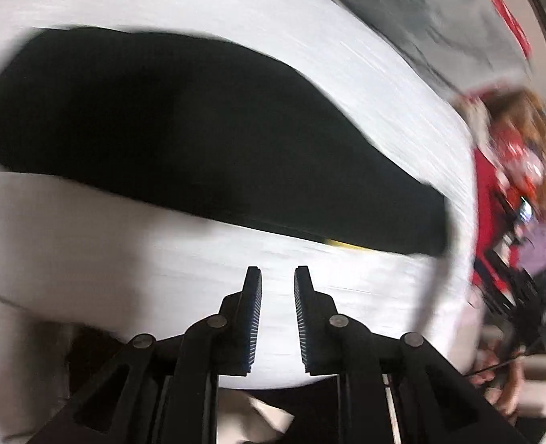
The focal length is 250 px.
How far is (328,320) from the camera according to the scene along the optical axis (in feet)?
0.249

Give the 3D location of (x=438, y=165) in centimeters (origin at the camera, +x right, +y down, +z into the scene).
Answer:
(28.8, -9.6, 35.3)

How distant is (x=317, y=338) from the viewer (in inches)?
2.76

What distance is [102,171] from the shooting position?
147 mm

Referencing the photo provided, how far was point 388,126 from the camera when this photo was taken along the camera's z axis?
294 millimetres

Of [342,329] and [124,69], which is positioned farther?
[124,69]

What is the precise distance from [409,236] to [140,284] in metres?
0.302

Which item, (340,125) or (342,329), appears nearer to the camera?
(342,329)

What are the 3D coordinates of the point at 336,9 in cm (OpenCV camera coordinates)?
(10.3, -34.8, 28.6)

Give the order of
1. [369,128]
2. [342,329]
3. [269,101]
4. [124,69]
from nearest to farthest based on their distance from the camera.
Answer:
1. [342,329]
2. [124,69]
3. [269,101]
4. [369,128]

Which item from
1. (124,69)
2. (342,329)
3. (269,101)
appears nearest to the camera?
(342,329)

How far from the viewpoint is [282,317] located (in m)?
0.216

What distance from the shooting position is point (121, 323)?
15.5cm

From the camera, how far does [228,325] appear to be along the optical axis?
76mm

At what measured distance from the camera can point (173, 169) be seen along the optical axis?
6.64 inches

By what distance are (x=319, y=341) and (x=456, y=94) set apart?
60.8cm

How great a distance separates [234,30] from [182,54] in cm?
7.5

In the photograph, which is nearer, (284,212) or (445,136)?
(284,212)

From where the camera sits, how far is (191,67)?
0.171 metres

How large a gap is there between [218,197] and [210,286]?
0.070 m

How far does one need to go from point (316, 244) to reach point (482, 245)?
2.080 feet

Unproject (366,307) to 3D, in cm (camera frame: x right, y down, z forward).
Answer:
(10.7, 9.9, 26.0)

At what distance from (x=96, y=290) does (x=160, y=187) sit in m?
0.095
